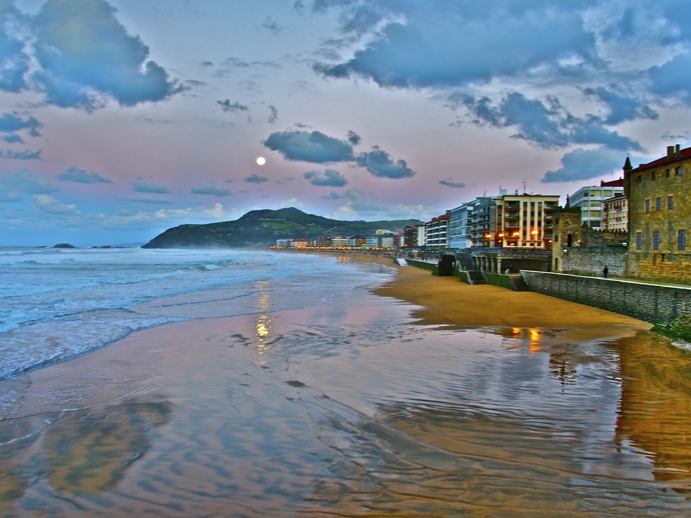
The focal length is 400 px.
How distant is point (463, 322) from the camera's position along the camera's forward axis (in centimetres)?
1907

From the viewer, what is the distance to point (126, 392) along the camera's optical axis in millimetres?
10125

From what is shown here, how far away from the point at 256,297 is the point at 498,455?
24107 millimetres

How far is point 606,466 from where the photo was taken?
6089mm

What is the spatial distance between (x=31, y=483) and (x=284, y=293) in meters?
24.5

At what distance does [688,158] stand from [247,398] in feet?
102

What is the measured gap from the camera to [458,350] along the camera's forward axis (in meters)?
13.5

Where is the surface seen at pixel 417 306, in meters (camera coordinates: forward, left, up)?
(24.56, -4.49, -2.94)

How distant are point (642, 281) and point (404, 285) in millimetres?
19418

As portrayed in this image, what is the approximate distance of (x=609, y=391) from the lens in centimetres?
939

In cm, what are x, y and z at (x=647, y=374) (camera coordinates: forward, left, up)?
(1061, -825, -316)

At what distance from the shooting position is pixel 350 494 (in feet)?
18.4

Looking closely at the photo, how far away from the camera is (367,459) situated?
6.51m

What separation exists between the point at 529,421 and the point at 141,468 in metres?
6.87

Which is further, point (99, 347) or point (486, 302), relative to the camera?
point (486, 302)

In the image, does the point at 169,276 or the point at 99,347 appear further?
the point at 169,276

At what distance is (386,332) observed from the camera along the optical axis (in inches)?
661

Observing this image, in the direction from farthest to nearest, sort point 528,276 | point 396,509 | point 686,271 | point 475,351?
point 528,276
point 686,271
point 475,351
point 396,509

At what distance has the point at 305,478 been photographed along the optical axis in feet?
19.9

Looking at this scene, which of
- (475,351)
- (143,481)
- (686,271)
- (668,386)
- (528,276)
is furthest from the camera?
(528,276)

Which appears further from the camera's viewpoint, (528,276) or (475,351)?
(528,276)

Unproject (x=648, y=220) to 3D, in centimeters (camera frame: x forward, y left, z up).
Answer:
(2901, -2263, 282)

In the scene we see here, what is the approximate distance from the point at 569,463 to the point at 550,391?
354cm
